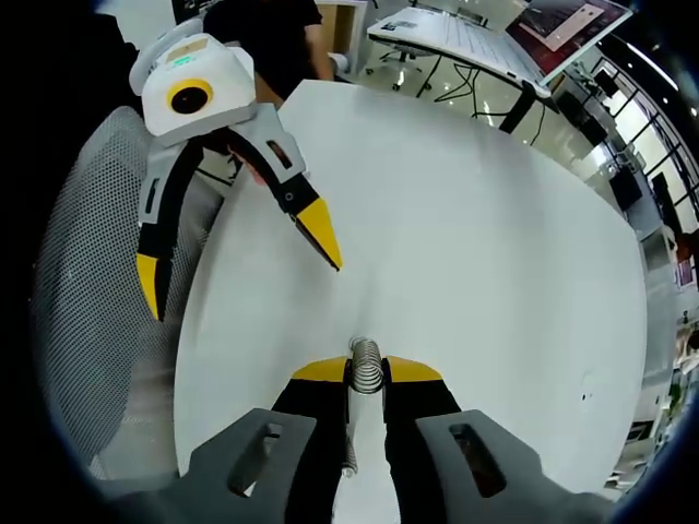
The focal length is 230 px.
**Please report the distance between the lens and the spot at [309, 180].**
Around 10.0 inches

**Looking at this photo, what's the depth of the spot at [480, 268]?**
Around 9.4 inches

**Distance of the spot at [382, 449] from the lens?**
Around 6.5 inches

